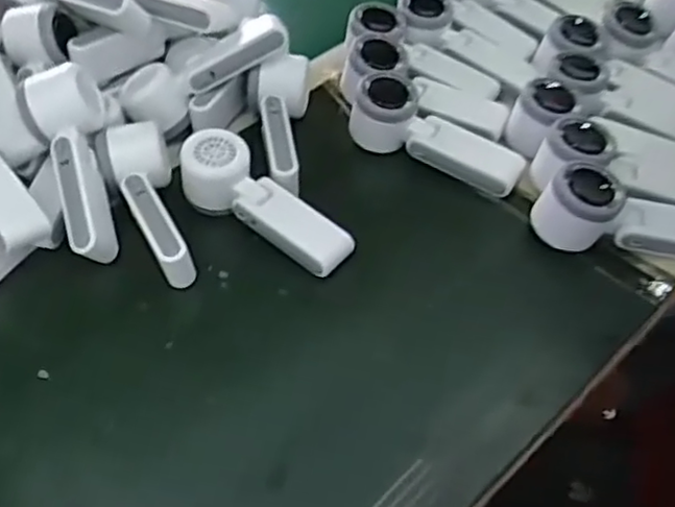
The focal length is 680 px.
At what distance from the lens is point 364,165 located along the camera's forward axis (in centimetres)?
68.2

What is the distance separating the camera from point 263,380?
48.8 centimetres

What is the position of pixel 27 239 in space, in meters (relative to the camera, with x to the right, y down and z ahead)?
(-0.247, -0.011, 0.535)

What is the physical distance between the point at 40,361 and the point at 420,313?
0.291m

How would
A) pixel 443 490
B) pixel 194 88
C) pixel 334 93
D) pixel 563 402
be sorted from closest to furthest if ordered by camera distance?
pixel 443 490 → pixel 563 402 → pixel 194 88 → pixel 334 93

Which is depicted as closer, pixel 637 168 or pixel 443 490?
pixel 443 490

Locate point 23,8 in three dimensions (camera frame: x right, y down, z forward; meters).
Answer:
(-0.288, -0.221, 0.635)

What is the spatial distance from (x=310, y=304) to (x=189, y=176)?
152mm

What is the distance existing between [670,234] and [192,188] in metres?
0.390

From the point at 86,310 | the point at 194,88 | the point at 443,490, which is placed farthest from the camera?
the point at 194,88

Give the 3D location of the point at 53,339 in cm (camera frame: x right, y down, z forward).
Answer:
(-21.8, 6.6, 50.9)

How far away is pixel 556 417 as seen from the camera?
469 millimetres

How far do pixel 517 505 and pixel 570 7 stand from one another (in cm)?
68.1

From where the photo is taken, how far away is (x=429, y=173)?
0.667m

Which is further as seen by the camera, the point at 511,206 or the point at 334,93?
the point at 334,93

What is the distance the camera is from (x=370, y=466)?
445mm

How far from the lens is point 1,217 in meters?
0.536

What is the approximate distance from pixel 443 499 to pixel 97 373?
0.263 metres

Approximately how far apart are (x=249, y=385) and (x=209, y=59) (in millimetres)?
323

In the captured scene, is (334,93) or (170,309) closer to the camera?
(170,309)

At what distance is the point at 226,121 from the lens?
67.9 cm

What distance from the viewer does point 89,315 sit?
52.3cm

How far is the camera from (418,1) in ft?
2.410
